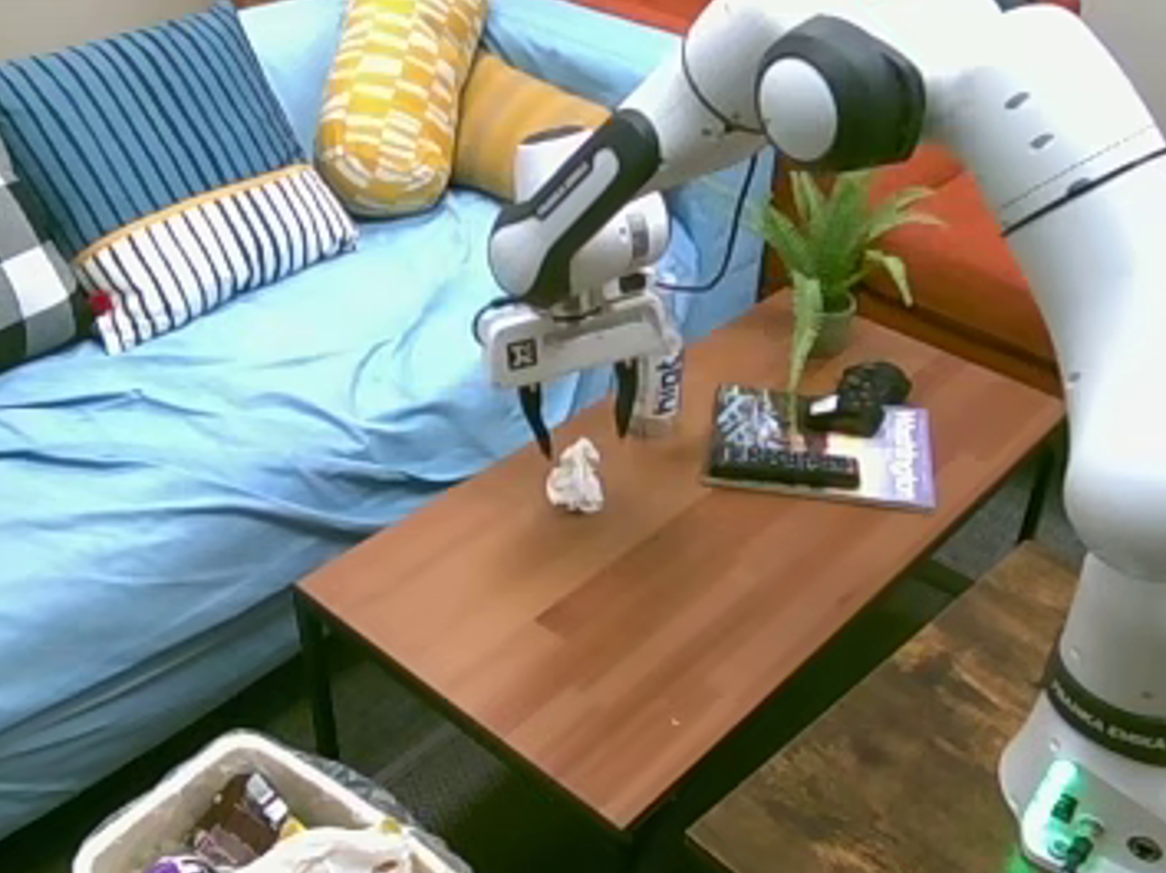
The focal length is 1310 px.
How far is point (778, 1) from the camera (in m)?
0.924
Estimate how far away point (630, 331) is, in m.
1.379
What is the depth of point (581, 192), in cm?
109.1
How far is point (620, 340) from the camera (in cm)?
138.0
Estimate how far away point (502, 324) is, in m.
1.331
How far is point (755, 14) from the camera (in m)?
0.936
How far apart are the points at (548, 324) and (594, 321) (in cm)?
5.2
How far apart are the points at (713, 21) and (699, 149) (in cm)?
9.9
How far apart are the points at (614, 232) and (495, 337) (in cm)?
19.9
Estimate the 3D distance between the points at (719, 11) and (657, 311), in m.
0.441
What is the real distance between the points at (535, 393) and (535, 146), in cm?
26.6
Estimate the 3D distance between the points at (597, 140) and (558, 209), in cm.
7.9
